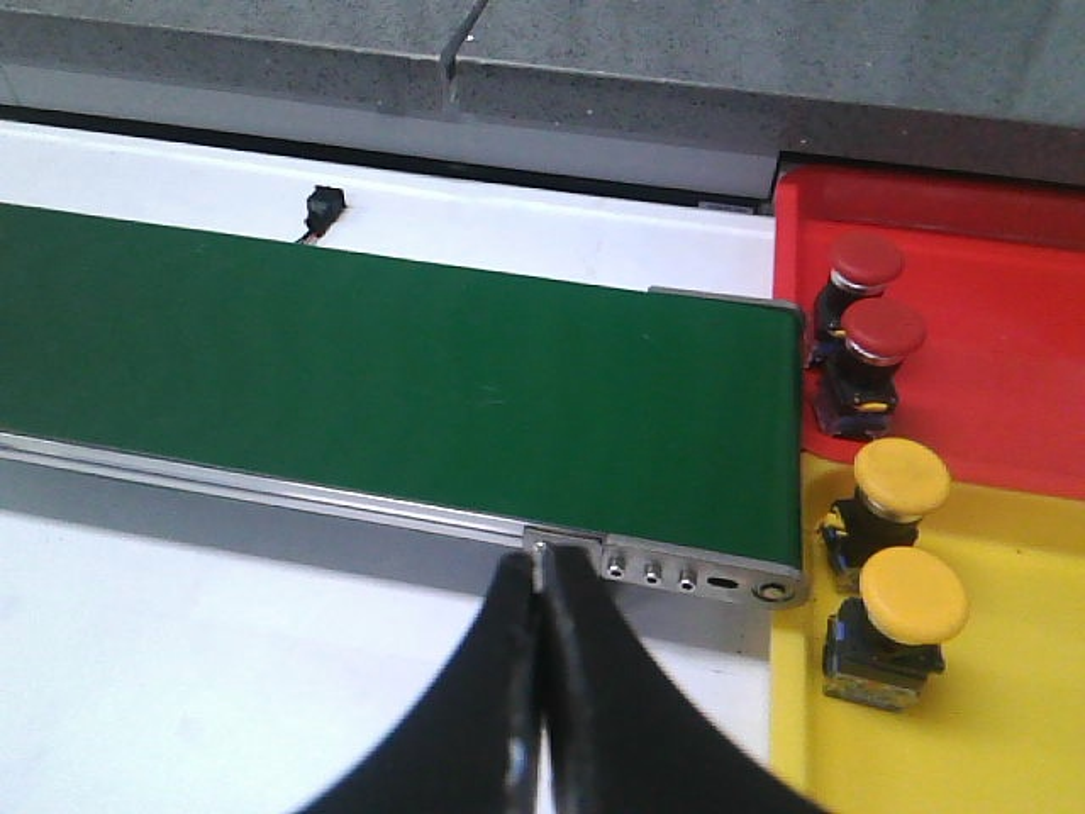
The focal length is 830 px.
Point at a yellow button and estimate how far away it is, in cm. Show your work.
Pixel: (912, 594)
Edge pixels: (862, 595), (965, 595)
Apparent size = 965 - 862 = 103 px
Physical size: about 3.6 cm
Distance = focal length * physical size / apparent size = 830 * 3.6 / 103 = 29.0 cm
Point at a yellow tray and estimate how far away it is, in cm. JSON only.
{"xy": [989, 741], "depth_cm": 34.0}
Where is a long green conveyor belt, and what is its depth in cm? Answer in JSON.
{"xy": [555, 406], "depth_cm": 37.9}
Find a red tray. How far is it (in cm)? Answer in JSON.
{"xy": [992, 390], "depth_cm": 46.8}
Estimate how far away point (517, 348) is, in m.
0.403
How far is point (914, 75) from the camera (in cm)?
52.4
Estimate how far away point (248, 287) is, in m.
0.433
